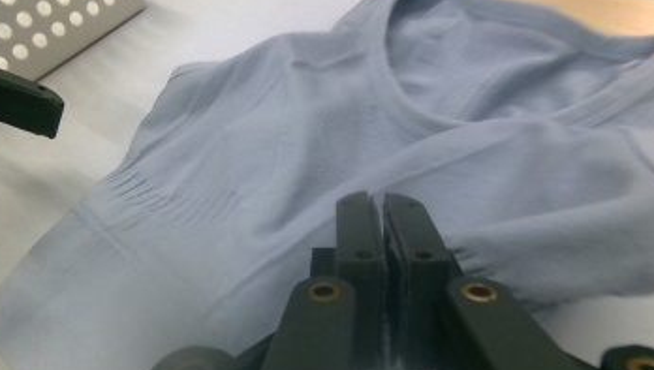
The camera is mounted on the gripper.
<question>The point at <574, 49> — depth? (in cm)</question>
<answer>Approximately 23.0 cm</answer>
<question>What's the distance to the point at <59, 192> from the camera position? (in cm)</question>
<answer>Approximately 23.5 cm</answer>
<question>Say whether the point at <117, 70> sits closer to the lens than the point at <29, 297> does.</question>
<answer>No</answer>
